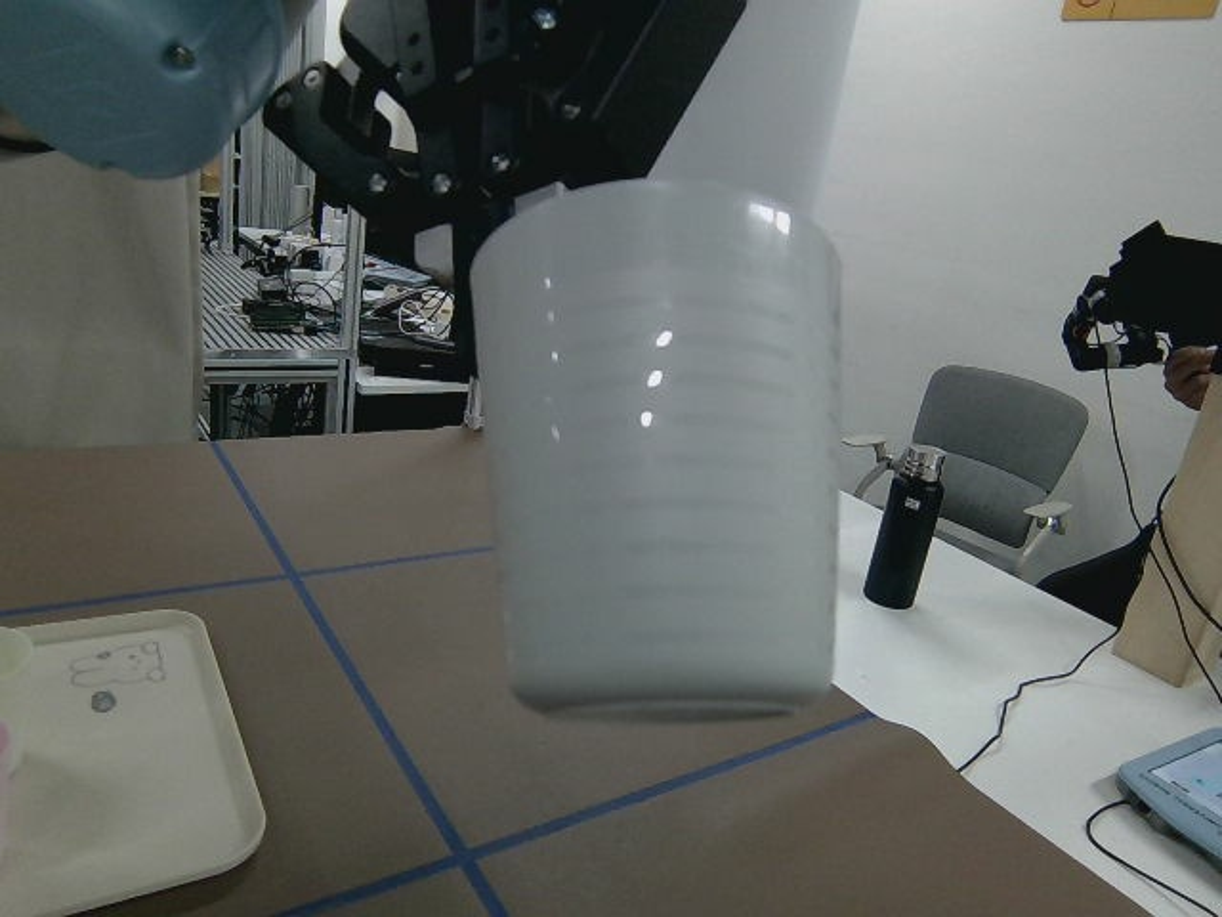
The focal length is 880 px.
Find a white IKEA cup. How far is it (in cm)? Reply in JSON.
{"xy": [659, 319], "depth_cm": 14.7}
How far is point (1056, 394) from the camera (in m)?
2.35
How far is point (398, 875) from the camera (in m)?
0.54
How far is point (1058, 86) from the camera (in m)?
2.50
